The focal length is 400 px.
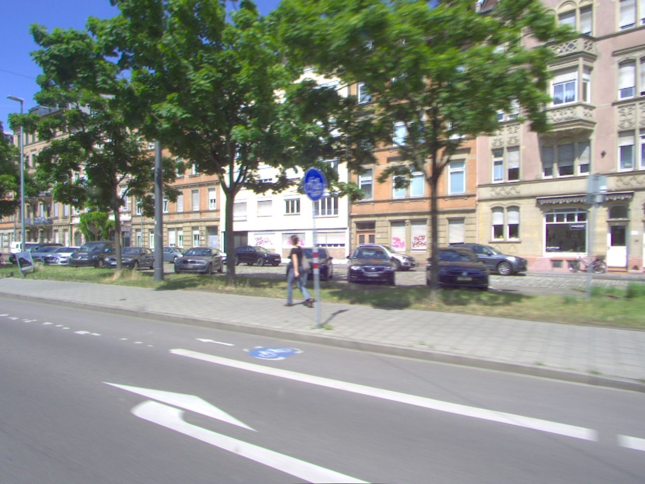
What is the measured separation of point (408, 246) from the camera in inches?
1085

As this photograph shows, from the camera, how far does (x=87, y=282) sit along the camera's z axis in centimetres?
1610

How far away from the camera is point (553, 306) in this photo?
916 centimetres

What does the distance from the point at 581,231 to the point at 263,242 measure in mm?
24304

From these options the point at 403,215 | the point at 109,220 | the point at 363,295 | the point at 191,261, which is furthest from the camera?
the point at 109,220

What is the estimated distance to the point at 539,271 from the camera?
22.5m

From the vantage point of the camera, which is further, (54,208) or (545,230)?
(54,208)

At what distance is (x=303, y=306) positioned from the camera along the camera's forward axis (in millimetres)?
9607

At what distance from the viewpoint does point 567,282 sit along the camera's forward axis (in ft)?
55.5

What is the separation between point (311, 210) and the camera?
3211 cm

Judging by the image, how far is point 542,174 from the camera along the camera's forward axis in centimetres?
2271

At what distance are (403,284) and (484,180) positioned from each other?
1281 centimetres

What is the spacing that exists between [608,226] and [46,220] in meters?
62.1

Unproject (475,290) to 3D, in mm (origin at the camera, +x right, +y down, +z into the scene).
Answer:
(5052, 1540, 12807)

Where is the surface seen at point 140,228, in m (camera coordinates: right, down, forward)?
(-20.18, -1.44, 45.03)

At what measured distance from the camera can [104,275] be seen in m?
17.7

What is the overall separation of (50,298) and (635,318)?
615 inches

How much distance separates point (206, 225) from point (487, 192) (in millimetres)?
25881

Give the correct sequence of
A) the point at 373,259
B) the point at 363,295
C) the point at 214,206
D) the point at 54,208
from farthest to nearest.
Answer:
1. the point at 54,208
2. the point at 214,206
3. the point at 373,259
4. the point at 363,295

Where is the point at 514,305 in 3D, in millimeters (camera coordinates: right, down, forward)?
(4666, 1474, 9399)

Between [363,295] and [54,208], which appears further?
[54,208]

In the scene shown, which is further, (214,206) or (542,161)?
(214,206)

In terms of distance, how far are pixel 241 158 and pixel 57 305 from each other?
6.81 metres
